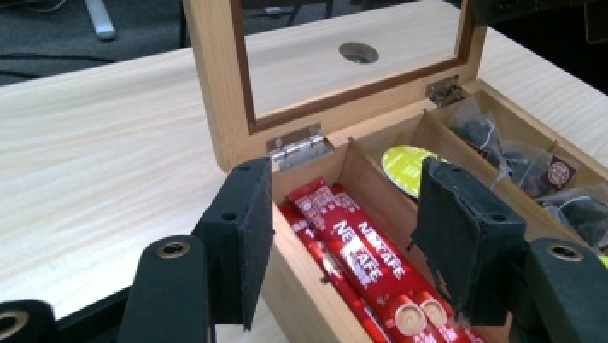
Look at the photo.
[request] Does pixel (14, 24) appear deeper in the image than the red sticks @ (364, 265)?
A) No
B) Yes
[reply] B) Yes
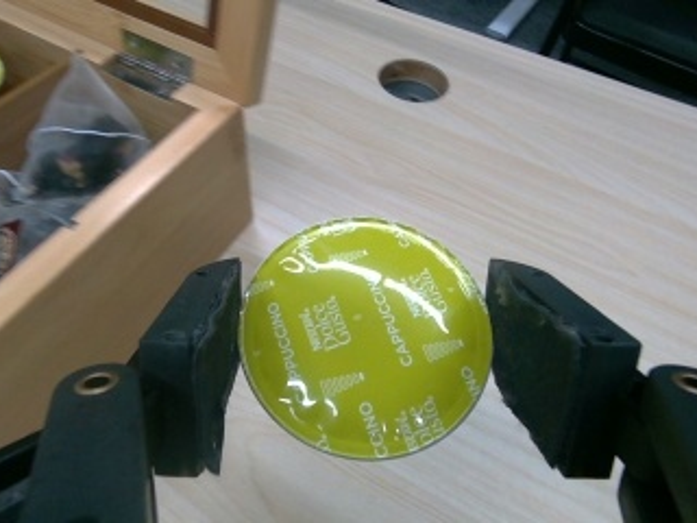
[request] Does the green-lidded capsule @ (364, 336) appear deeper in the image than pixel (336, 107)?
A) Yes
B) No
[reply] B) No
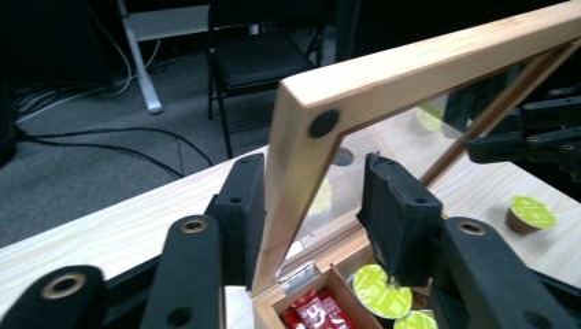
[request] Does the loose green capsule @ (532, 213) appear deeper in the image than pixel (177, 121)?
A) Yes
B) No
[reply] B) No
